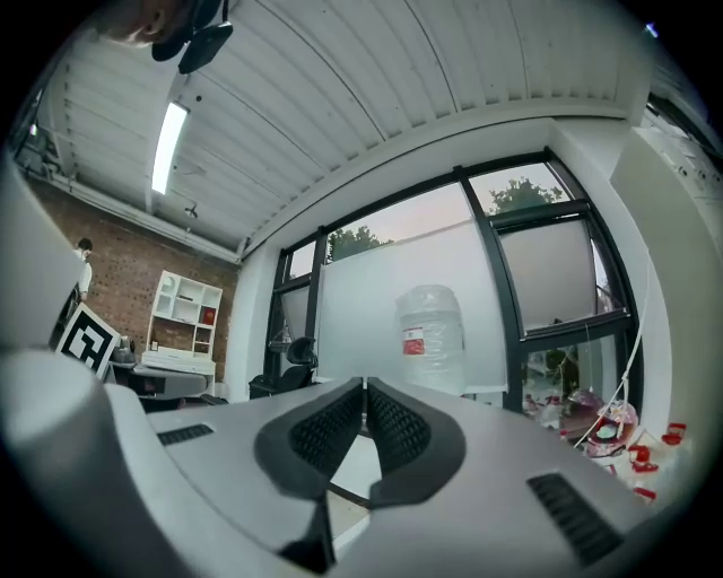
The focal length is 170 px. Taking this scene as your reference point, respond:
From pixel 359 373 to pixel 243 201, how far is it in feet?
8.706

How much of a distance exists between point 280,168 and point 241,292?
82.80 inches

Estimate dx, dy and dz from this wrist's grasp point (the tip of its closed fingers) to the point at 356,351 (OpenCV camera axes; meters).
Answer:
(-0.081, 0.481, 1.359)

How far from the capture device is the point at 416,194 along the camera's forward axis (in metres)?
1.528

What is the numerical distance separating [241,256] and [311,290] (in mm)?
2012

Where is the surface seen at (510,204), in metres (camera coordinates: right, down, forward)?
(1.106, -0.667, 1.011)

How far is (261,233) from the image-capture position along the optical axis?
243.9cm

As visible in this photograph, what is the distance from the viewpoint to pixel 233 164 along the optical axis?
4.650 feet

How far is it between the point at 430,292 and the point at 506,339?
2.143 feet

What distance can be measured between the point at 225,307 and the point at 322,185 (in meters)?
2.697

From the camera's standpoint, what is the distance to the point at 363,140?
4.541 feet

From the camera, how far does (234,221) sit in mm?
2299

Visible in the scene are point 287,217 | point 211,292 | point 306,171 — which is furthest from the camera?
point 211,292

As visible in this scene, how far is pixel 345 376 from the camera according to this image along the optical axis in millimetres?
1471

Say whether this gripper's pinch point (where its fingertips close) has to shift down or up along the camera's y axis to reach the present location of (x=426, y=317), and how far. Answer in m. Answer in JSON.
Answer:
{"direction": "down", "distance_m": 0.045}

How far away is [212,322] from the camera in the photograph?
224.4 cm

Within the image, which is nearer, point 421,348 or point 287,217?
point 421,348

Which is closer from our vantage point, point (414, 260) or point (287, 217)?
point (414, 260)

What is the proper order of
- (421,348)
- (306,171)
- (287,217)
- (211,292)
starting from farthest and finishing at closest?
(211,292) → (287,217) → (306,171) → (421,348)

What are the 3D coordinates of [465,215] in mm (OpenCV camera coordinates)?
(807, -619, 1215)

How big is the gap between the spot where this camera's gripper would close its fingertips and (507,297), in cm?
114.7

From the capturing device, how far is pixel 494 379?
2.750ft

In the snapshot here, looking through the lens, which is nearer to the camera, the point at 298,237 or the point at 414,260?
the point at 414,260

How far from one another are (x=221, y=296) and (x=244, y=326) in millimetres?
1051

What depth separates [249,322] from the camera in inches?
82.53

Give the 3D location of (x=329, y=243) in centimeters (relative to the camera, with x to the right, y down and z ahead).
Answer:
(-47.0, -60.8, 210.6)

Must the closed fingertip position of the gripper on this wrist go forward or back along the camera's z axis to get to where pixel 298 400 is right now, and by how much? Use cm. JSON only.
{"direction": "back", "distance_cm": 3.5}
